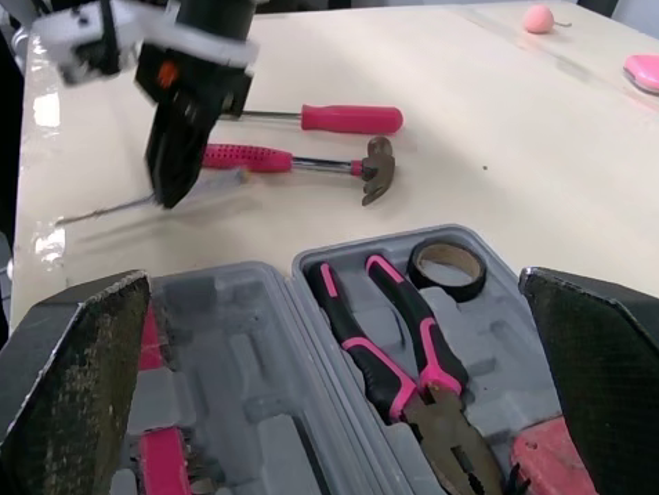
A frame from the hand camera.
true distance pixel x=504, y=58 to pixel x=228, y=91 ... 0.430 metres
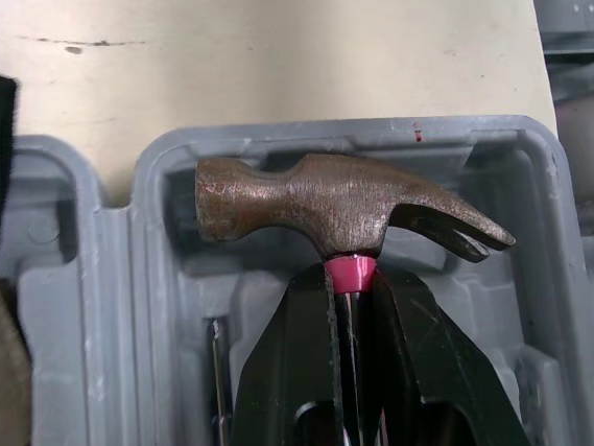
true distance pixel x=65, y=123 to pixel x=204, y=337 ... 0.077 metres
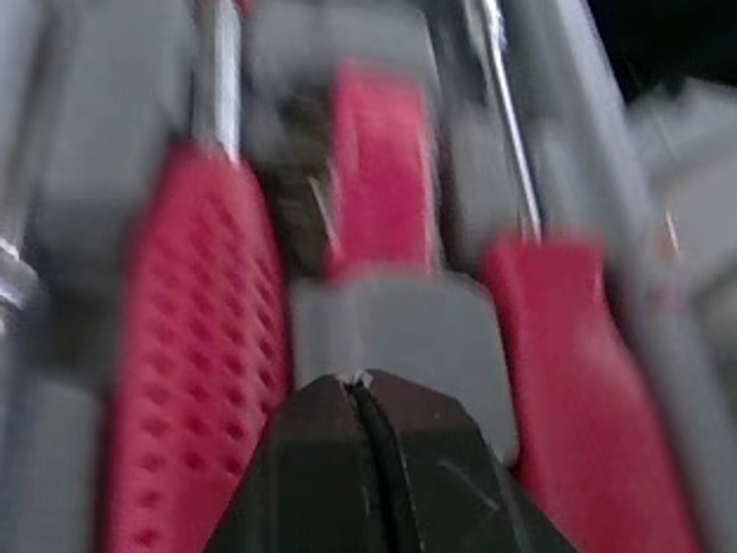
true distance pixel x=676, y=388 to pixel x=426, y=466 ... 0.085 metres
